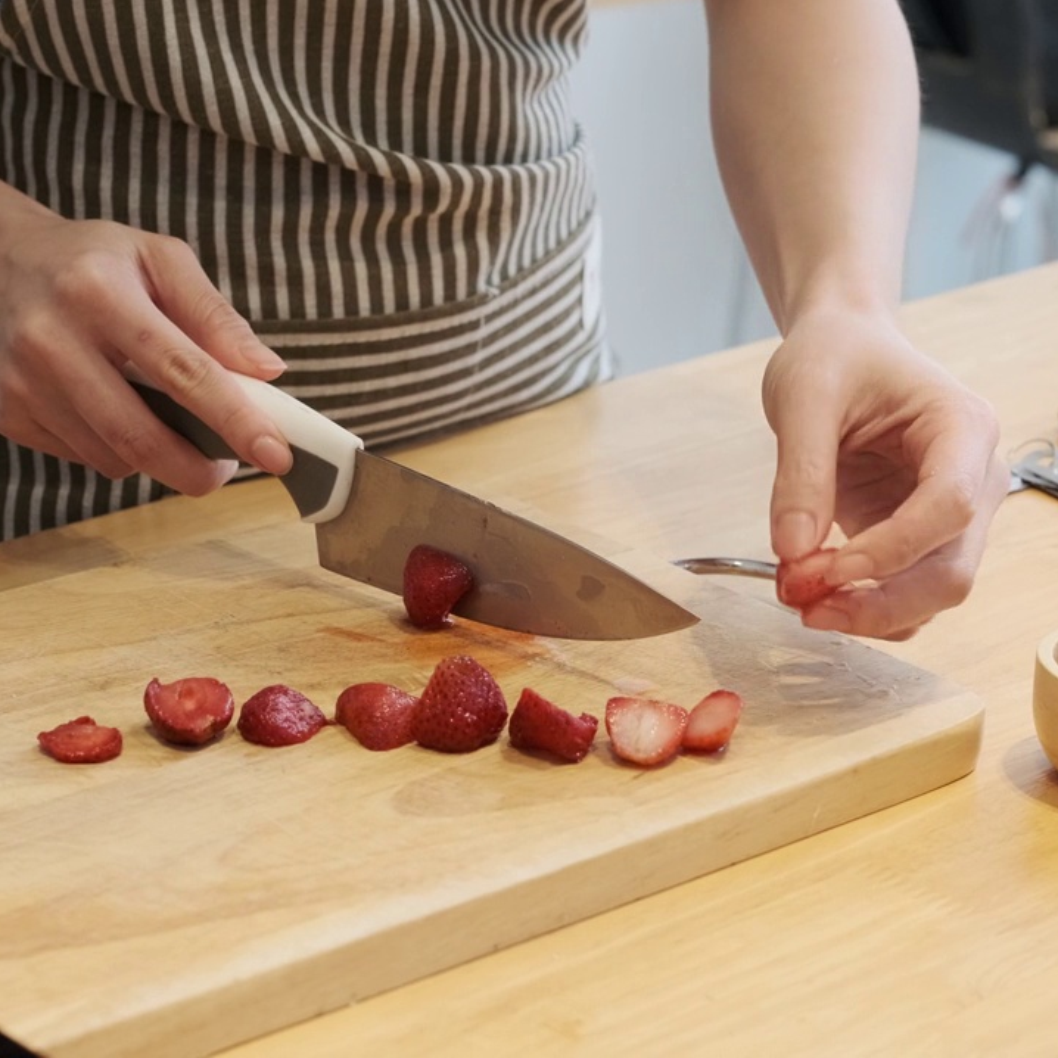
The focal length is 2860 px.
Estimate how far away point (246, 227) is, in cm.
134.8
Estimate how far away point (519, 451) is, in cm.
143.0
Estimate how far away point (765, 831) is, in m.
1.09
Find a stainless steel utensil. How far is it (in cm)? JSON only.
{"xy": [444, 520], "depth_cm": 120.7}
